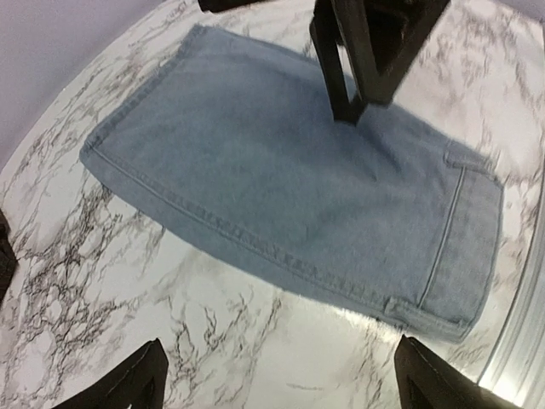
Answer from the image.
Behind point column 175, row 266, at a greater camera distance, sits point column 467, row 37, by 7 centimeters.
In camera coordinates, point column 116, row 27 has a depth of 44 centimeters.
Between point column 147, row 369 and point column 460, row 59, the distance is 43 centimeters.
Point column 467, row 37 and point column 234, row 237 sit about 42 centimeters from each other.
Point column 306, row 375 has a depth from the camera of 19 centimeters.
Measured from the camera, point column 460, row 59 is 29 centimeters away.
